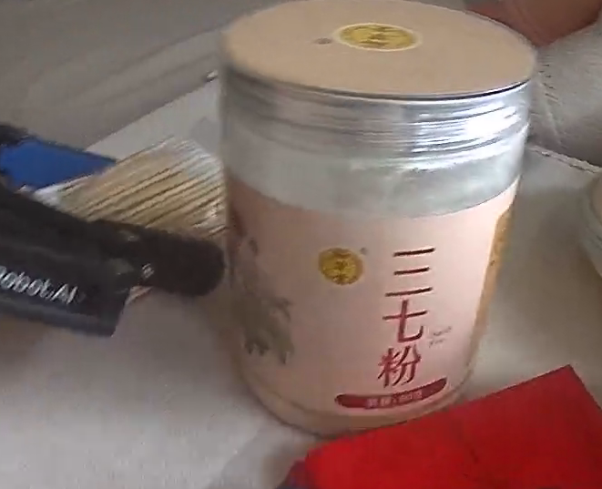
- Compare the swabs at (150, 178) with the tall jar at (370, 238): which one is closer to the camera?
- the tall jar
- Tell me how far into the scene the flat red packet at (443, 475) sits, measured from the camera.
- roughly 15.5 cm
- What is the distance between the camera and pixel (463, 85)?
- roughly 13.1 cm
- From where the camera is, is pixel (96, 470) the more distant one compared to pixel (428, 252)? Return a boolean.
- true
- Depth estimate for pixel (443, 48), please.
- roughly 14.7 cm
